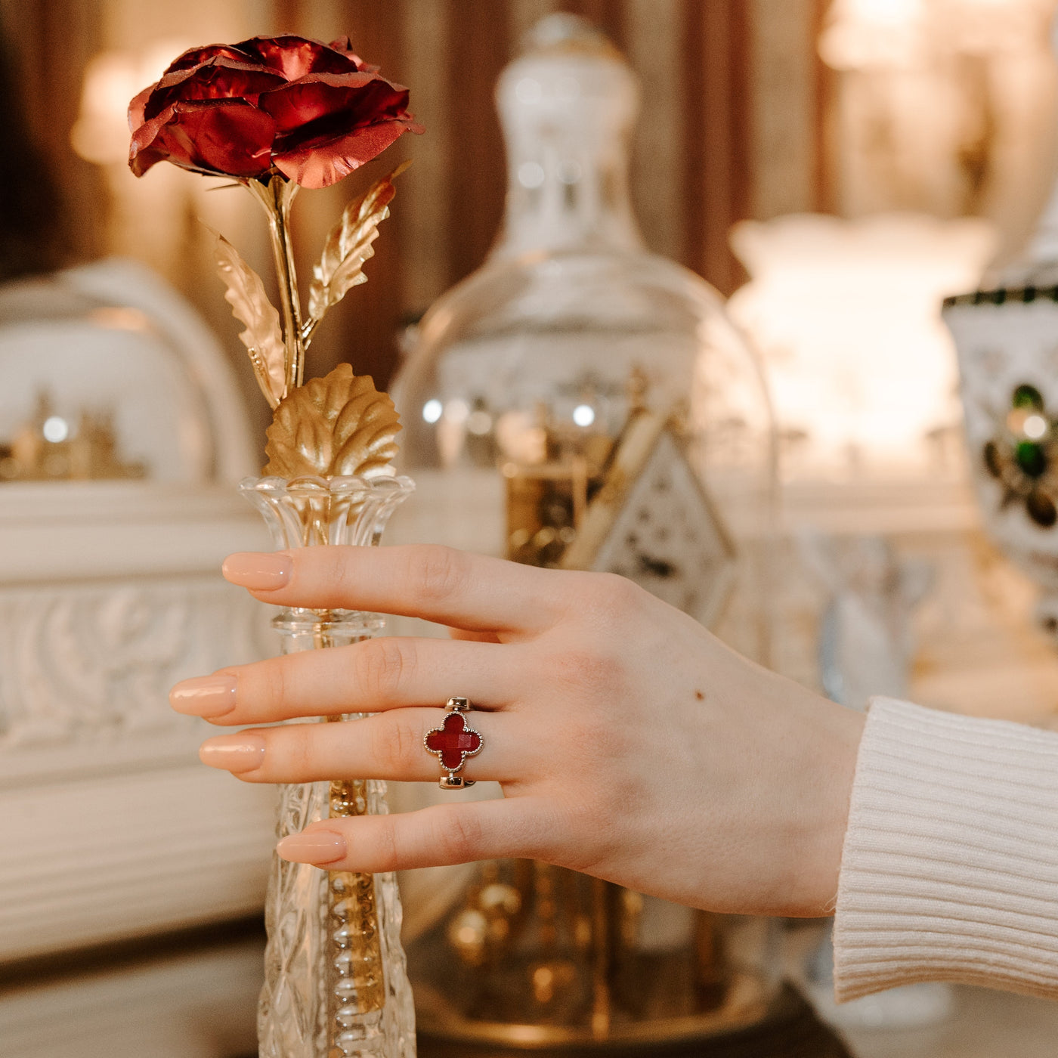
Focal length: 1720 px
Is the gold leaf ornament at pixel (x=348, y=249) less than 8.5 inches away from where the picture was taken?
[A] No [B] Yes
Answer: A
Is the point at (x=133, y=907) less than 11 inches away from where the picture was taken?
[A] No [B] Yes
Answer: A
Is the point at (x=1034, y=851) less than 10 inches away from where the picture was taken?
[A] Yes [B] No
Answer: B
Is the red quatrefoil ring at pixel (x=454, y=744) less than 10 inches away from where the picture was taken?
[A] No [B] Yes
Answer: A
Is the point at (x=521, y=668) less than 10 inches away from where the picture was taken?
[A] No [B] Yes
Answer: A
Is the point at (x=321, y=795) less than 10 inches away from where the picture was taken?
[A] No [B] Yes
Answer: A
